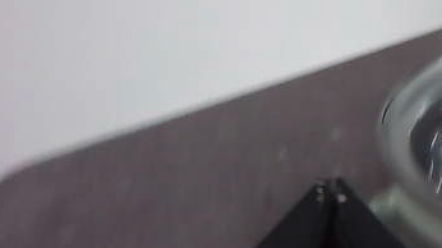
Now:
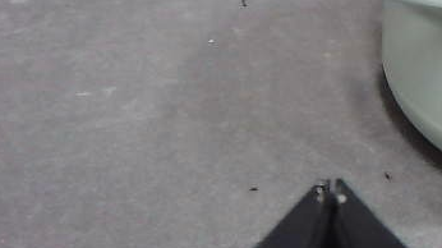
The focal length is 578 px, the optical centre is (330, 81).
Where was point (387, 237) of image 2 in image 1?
on the gripper
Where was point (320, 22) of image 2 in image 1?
hidden
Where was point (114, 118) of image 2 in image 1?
out of view
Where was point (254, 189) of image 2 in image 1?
out of view
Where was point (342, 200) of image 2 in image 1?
on the gripper
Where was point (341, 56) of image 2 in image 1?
out of view
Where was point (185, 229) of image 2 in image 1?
out of view
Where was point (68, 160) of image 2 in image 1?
out of view
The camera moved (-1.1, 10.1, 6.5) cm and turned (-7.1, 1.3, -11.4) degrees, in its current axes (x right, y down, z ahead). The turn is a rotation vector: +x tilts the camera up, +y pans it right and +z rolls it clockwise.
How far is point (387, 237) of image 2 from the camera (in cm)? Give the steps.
Match in image 1: it moves with the camera, so can't triangulate
Estimated depth: about 10.1 cm
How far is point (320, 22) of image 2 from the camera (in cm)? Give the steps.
Match in image 1: hidden, so can't triangulate
Estimated depth: about 47.4 cm
